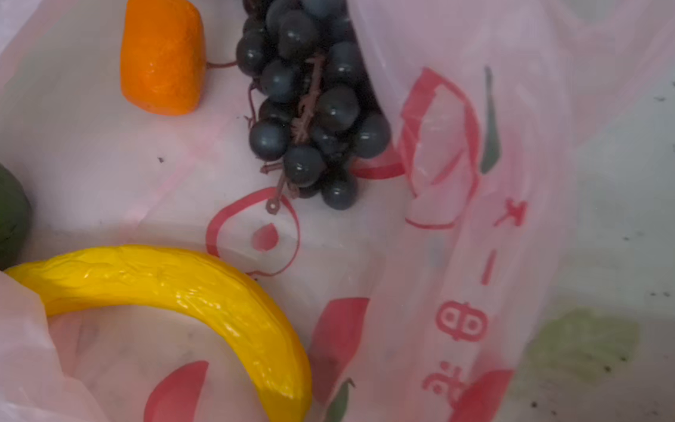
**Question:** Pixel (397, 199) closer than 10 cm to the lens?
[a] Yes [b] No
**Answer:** b

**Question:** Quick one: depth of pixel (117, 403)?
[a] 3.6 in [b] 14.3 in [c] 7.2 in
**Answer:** c

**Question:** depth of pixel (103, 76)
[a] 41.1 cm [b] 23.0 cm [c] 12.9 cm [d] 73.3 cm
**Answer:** b

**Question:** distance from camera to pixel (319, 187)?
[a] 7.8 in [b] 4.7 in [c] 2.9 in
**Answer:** a

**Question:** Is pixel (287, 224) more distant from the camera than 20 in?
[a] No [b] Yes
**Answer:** a

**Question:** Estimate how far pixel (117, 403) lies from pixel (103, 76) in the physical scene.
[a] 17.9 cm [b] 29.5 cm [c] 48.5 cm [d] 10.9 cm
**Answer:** a

